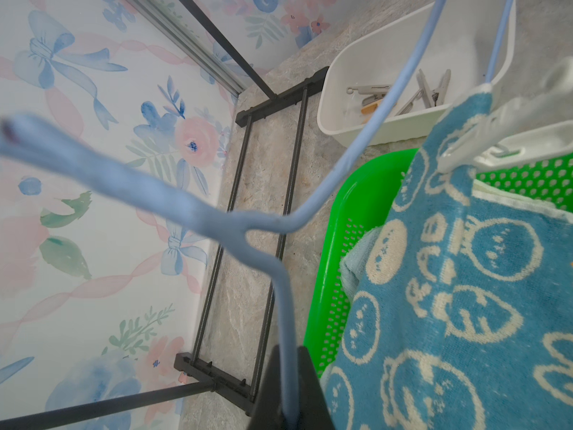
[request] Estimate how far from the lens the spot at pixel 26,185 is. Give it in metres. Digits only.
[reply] 0.422
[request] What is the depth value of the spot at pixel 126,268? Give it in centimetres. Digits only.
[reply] 50.4
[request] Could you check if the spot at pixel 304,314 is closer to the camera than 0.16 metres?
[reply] no
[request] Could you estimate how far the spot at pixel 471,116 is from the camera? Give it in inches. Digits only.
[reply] 5.1
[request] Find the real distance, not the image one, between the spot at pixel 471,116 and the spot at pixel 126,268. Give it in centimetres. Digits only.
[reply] 58.8
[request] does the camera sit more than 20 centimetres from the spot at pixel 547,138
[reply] no
